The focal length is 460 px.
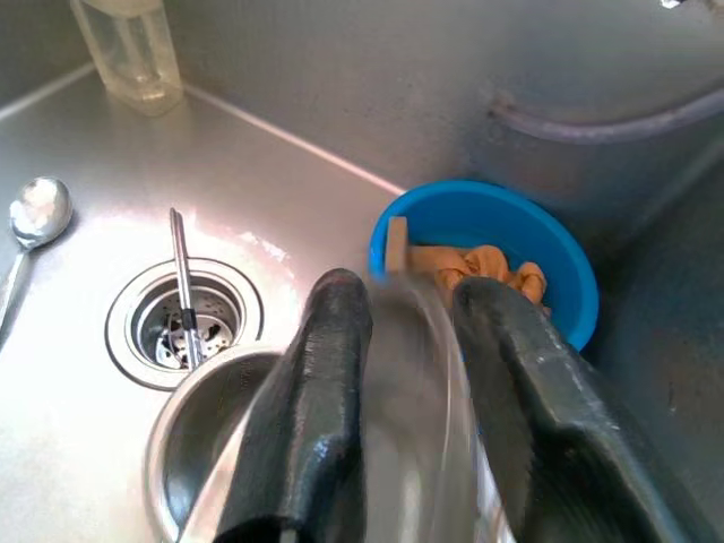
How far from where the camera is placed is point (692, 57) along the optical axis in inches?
9.87

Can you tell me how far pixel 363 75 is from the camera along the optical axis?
0.37 meters

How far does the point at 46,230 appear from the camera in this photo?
0.35 meters

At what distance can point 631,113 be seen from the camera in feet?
0.94

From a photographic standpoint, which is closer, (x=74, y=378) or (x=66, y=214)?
(x=74, y=378)

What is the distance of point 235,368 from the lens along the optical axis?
0.972 feet

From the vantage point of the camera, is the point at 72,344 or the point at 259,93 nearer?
the point at 72,344

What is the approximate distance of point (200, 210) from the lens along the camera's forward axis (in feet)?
1.32

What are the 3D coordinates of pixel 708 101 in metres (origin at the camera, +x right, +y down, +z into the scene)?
(0.199, -0.096, 0.258)

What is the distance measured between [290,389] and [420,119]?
13.56 inches

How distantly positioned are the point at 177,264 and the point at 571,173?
0.32 m

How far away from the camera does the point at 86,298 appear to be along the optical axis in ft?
1.13

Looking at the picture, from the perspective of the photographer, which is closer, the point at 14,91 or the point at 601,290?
the point at 601,290

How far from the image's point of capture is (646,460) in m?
0.06

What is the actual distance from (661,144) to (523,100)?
9.2cm

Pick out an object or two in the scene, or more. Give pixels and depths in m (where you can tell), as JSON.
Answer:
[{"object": "thin utensil", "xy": [180, 273], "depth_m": 0.365}, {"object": "clear glass", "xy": [425, 373]}, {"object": "blue bowl", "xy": [498, 221], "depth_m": 0.378}]

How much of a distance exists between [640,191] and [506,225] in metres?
0.10

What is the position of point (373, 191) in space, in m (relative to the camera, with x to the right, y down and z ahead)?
(0.011, -0.073, 0.432)
